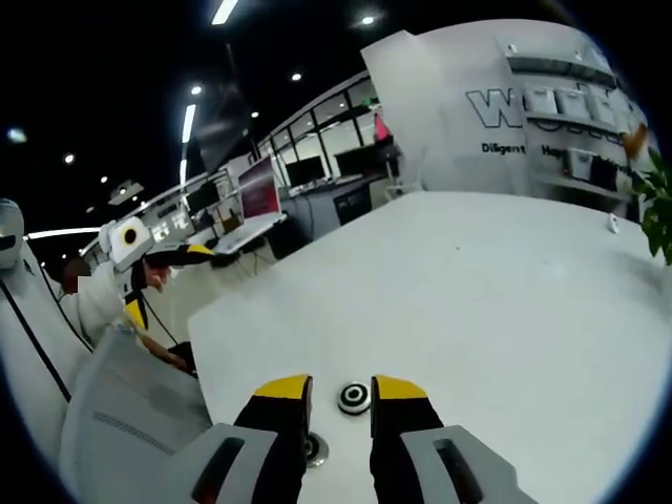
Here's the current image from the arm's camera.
From the viewpoint of this photo, the spot at pixel <445, 202> is 82.3cm away.
The depth at the spot at pixel <467, 428> is 15.2cm.
By my estimate, the spot at pixel <390, 182> is 234.7cm from the camera.
By my estimate, the spot at pixel <380, 257> is 53.7cm from the camera.
The distance separating the spot at pixel <445, 202> and the spot at pixel <253, 183> is roughly 79.8cm.
The estimated depth of the spot at pixel <253, 183> from the camera is 81.6cm.
From the spot at pixel <380, 257> to the spot at pixel <168, 393> it is 52.9cm.
Straight-line distance, the spot at pixel <431, 161> to the spot at pixel <467, 428>: 242.5cm.
